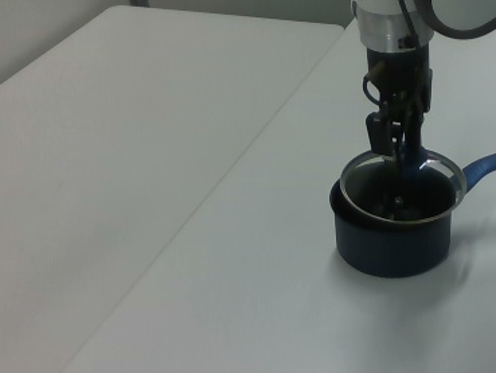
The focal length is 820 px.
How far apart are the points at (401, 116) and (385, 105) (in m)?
0.029
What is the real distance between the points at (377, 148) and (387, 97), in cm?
6.7
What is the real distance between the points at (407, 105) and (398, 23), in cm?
12.0
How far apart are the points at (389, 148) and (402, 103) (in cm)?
5.8
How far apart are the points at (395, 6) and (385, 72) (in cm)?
8.7
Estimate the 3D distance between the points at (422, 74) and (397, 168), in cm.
13.4
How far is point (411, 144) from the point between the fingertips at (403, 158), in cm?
2.8
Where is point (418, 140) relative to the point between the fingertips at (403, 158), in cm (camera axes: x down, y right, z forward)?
-2.4, 2.0, 0.7
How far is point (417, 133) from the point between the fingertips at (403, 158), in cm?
3.6
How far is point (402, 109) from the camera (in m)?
0.998
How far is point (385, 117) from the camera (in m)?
0.980
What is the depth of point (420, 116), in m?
1.057
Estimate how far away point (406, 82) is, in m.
0.962
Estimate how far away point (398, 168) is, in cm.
104.2
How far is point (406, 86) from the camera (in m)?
0.965
